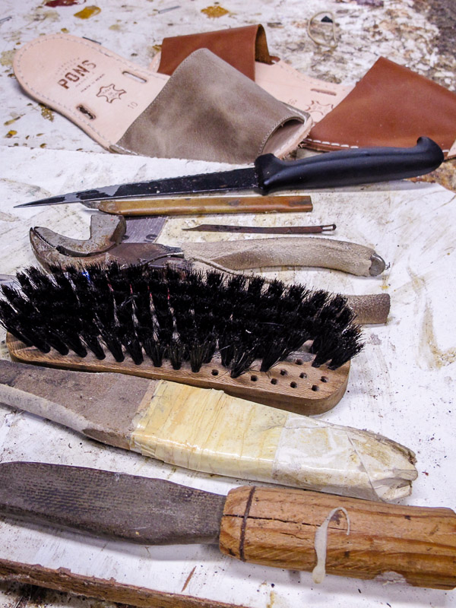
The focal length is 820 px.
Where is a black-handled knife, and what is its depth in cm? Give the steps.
Pixel: (280, 173)
Opposite edges: (25, 204), (441, 155)
Apparent size = sqrt((441 - 25)^2 + (204 - 155)^2) = 419 px
Actual size ≈ 27.0 cm
Depth = focal length * actual size / apparent size = 820 * 27.0 / 419 = 52.8 cm
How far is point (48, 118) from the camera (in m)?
0.654
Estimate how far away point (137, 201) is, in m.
0.524
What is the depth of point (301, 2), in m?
0.783
